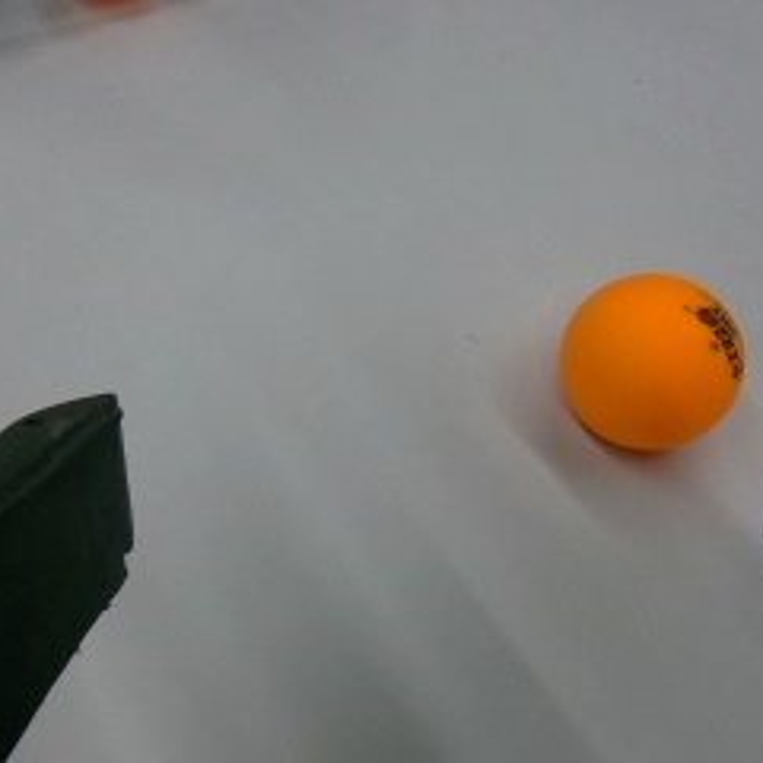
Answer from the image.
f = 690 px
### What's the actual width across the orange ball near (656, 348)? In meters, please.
about 0.037 meters

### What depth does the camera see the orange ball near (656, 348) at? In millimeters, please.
about 141 millimeters

